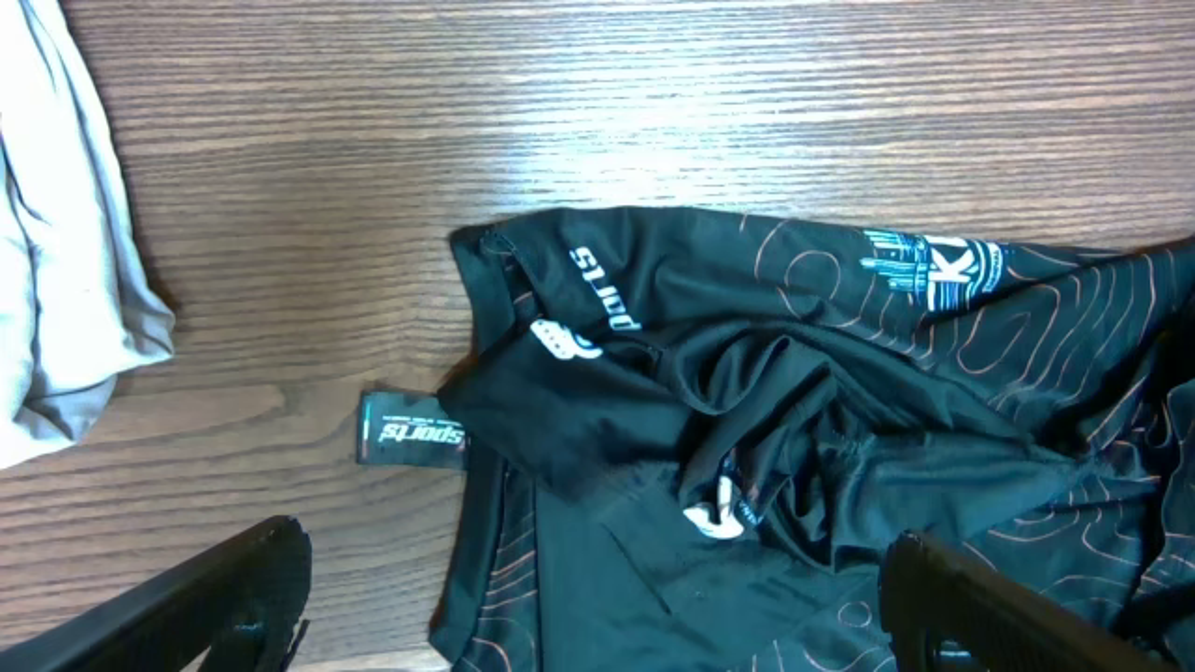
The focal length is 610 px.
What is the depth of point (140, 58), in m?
0.208
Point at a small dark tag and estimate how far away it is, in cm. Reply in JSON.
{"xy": [413, 437], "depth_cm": 24.5}
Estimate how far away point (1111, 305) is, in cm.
27.2
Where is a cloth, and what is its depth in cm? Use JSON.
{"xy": [84, 318], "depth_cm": 18.9}
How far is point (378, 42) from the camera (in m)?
0.218
